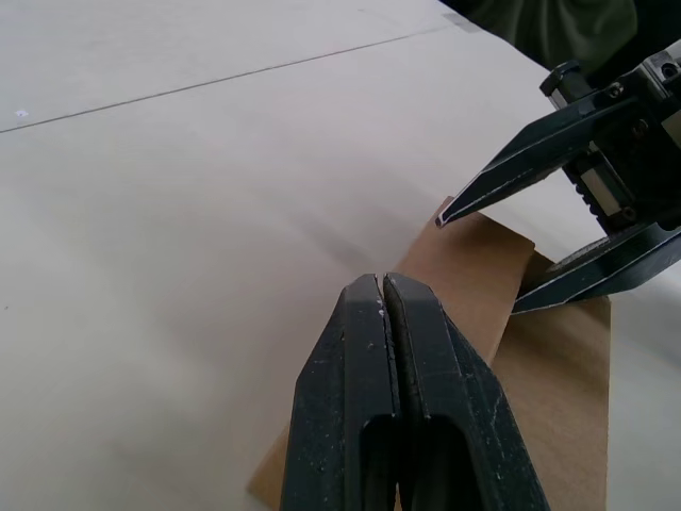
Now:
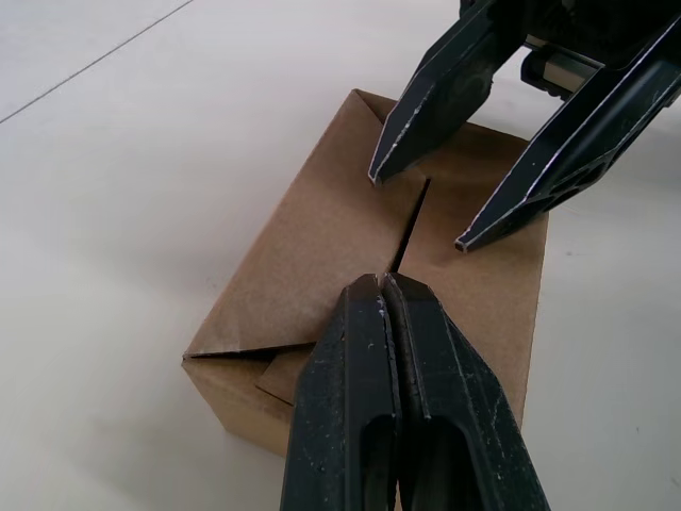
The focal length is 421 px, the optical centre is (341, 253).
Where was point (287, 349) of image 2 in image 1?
hidden
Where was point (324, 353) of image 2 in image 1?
on the gripper
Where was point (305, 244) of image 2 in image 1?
hidden
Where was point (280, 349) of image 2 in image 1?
hidden
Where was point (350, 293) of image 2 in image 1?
on the gripper
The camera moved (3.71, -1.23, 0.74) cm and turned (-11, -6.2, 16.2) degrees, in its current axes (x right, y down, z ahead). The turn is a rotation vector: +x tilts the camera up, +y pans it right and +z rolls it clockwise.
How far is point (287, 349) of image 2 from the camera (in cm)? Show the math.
Match in image 1: hidden, so can't triangulate
Depth by eye ≈ 9.2 cm
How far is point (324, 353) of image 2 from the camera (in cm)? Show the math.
Match in image 1: it moves with the camera, so can't triangulate
Depth by eye ≈ 7.0 cm
